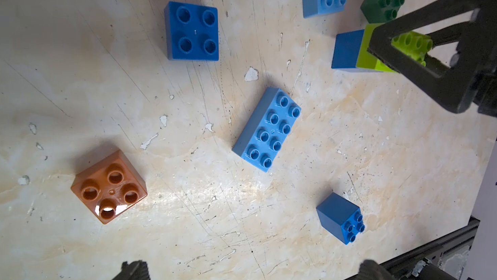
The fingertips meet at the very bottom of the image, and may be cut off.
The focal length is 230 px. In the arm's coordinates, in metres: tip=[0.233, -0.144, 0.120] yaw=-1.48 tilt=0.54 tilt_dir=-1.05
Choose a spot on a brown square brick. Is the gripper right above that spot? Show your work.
Brown square brick: at (109, 186)
Where the gripper would land: (187, 180)
Offset right in the image ≈ -0.053 m
Offset up in the image ≈ 0.015 m (as if seen from straight overhead; perspective puts the point's pixel below the landing spot)
Image right, in the arm's axes = (cos(yaw), sin(yaw)) = (cos(-1.48), sin(-1.48)) = (0.091, -0.996)
Image up, in the arm's axes = (-sin(yaw), cos(yaw)) = (0.996, 0.091)
Move = offset right * image right + offset up * image up = -0.053 * (0.091, -0.996) + 0.015 * (0.996, 0.091) = (0.010, 0.054) m
New position = tip + move = (0.233, -0.144) + (0.010, 0.054) = (0.243, -0.090) m
Length of the move = sqrt(0.010^2 + 0.054^2) = 0.055 m
Lined up (within 0.02 m)? 0.055 >= 0.02, so no
